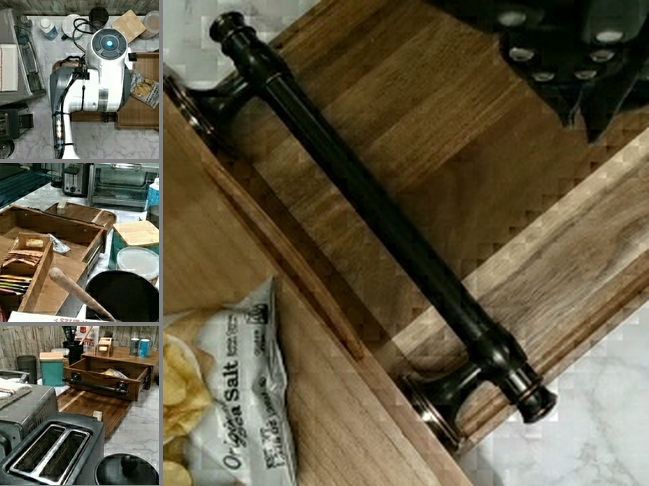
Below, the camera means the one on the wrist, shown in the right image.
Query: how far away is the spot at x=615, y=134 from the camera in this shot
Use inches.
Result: I'd estimate 16.8 inches.
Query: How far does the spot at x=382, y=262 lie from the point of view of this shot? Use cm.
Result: Approximately 43.6 centimeters.
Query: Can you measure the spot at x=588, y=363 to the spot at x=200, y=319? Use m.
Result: ~0.254 meters
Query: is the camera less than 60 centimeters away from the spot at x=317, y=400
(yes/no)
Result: yes
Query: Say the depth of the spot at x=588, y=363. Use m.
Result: I'd estimate 0.424 meters.
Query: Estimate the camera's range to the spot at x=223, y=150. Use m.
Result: Estimated at 0.391 meters.
